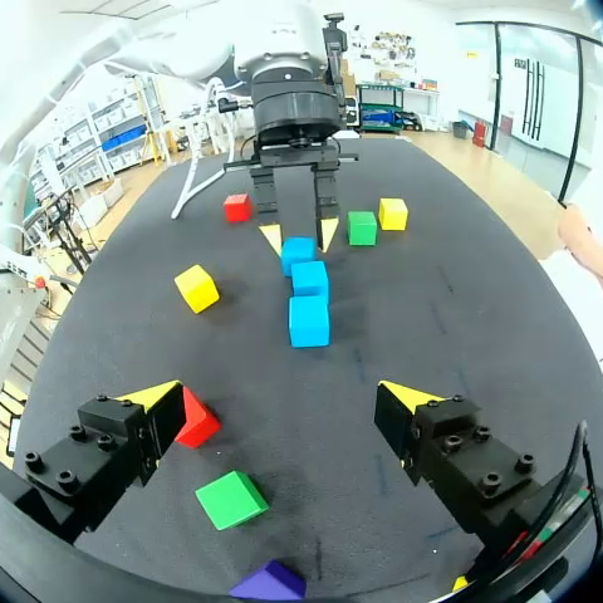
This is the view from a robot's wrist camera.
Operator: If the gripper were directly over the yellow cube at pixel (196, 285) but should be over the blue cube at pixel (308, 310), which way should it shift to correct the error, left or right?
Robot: right
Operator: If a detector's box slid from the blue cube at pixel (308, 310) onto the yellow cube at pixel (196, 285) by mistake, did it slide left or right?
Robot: left
